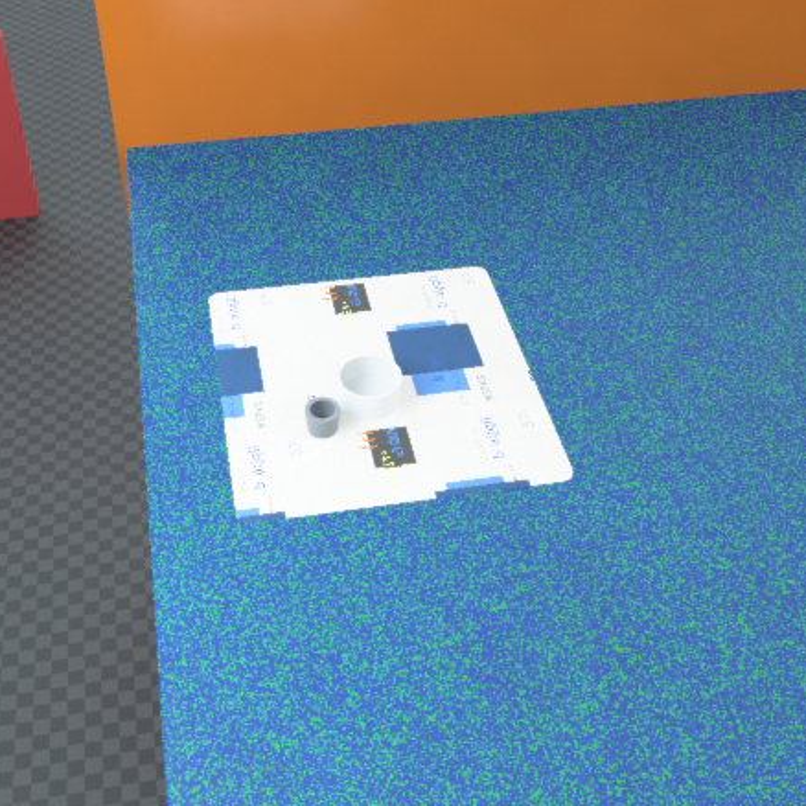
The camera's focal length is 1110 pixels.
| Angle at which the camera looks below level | 44 deg |
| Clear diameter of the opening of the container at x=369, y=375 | 2.3 inches |
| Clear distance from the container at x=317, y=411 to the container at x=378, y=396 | 0.5 inches |
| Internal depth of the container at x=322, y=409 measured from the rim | 0.8 inches |
